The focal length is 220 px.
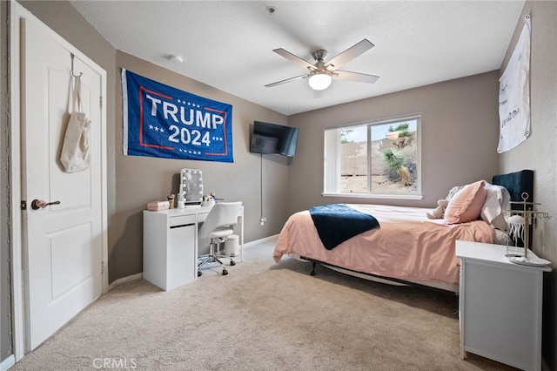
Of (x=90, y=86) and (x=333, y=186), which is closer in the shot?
(x=90, y=86)

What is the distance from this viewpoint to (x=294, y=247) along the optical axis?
2783 millimetres

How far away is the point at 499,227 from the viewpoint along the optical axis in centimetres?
192

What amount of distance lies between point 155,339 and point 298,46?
9.53 ft

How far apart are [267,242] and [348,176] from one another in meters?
2.00

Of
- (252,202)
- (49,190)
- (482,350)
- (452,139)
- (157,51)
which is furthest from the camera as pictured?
(252,202)

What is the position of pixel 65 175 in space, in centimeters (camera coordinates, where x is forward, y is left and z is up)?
(176, 169, 8)

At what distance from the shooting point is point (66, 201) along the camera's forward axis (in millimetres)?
1774

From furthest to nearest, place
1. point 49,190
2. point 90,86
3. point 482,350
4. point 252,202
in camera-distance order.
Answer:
point 252,202 > point 90,86 > point 49,190 > point 482,350

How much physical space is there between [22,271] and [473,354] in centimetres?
296

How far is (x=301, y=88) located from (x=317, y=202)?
2.17 m

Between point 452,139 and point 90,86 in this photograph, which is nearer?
point 90,86

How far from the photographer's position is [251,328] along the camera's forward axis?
1.71 meters

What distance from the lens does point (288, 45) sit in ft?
7.75

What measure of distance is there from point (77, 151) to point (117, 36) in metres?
1.27

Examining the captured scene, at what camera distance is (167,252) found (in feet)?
7.55

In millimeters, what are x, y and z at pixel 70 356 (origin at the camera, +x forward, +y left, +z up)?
(1414, 1324, -1086)

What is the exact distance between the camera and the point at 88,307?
6.44ft

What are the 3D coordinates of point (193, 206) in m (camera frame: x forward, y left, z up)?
(2.90, 1.11, -0.28)

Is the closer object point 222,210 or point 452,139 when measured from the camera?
point 222,210

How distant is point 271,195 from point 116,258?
2.72 metres

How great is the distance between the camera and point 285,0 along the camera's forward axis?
1764 millimetres

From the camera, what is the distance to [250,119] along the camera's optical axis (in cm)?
404
